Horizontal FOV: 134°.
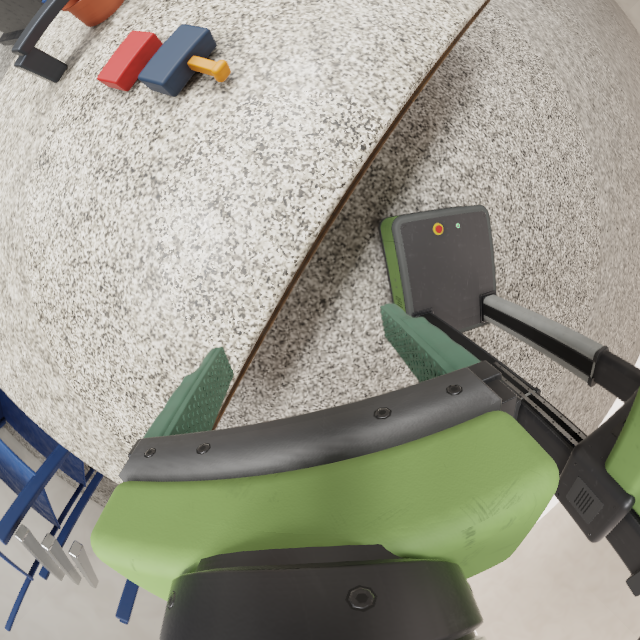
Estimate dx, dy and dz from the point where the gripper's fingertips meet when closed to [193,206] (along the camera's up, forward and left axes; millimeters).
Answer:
(197, 195, 192)

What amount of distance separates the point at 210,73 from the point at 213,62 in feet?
0.07

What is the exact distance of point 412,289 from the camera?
1053 millimetres

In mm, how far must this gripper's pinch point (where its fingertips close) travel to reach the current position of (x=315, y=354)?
1235

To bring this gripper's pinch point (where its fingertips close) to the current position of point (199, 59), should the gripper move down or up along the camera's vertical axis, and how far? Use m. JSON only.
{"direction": "up", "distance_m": 0.427}

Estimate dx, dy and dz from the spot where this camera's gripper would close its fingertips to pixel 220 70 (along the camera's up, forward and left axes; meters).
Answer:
(0.393, 0.085, 0.140)

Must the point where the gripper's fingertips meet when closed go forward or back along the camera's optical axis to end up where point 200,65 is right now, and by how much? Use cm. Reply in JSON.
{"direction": "forward", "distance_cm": 7.9}

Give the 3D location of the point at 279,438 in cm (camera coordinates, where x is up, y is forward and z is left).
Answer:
(-3.1, 6.6, 1.1)

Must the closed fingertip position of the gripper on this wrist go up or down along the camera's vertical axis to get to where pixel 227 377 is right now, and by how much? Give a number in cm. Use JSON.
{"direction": "down", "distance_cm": 2.3}

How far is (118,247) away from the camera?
385 millimetres

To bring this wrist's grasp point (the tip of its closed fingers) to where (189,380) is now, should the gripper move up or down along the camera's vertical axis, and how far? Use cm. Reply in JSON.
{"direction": "down", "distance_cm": 1.9}

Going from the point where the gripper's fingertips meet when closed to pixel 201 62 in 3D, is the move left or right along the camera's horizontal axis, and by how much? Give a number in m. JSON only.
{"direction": "left", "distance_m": 0.175}

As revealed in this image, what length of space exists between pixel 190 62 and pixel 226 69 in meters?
0.07

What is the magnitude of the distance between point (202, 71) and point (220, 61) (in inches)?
1.73

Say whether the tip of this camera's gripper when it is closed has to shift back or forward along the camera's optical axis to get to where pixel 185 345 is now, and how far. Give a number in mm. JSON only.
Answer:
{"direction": "forward", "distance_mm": 267}

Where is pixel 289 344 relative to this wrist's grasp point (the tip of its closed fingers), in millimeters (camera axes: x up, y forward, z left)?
(-110, 1196, 145)

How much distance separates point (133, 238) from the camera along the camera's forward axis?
0.38 m

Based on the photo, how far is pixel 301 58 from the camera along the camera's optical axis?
1.009 feet

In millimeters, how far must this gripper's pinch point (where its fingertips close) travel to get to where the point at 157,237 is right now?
366

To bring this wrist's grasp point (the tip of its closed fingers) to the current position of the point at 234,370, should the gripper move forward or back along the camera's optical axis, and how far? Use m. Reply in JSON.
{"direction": "forward", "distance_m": 0.290}
